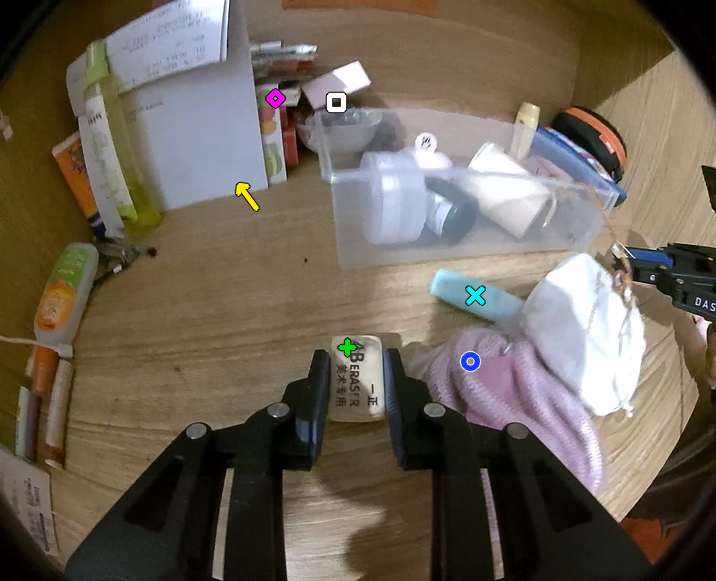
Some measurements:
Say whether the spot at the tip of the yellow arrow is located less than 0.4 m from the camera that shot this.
Yep.
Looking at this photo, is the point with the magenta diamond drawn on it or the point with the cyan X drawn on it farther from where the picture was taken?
The point with the magenta diamond drawn on it.
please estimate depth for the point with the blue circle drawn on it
0.116 m.
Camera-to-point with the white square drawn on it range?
0.261 m.
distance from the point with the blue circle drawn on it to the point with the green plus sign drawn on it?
0.058 m.
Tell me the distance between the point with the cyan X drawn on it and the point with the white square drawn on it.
0.259 m.
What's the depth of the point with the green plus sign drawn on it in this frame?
0.127 m.
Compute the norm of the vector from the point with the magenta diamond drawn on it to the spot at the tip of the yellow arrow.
0.098 m.
